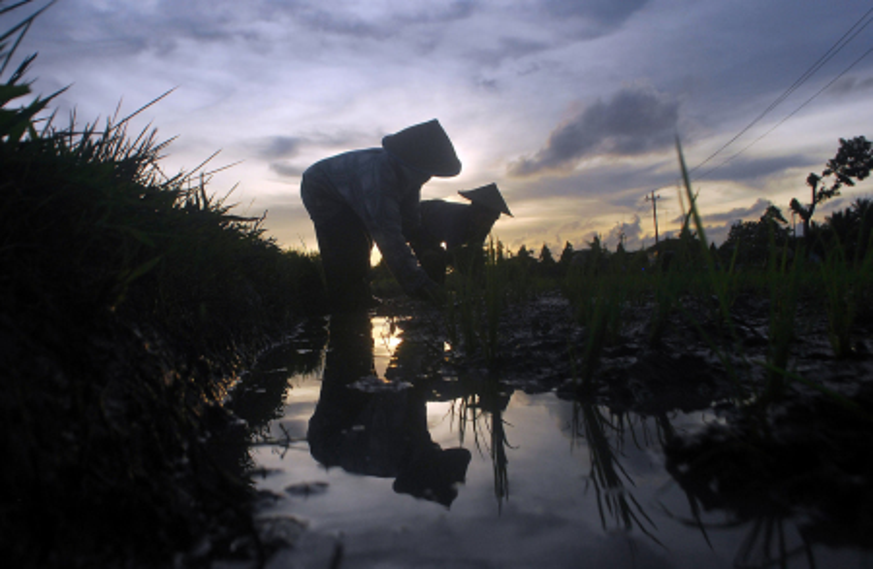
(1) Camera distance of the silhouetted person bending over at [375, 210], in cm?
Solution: 293.8 cm
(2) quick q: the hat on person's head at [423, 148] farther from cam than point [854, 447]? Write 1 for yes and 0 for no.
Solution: 1
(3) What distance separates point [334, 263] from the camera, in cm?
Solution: 355.7 cm
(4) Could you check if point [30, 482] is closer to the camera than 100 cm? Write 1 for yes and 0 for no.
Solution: 1
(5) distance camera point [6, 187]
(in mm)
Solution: 955 mm
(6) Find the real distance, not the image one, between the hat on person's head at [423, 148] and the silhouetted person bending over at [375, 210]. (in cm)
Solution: 42.6 cm
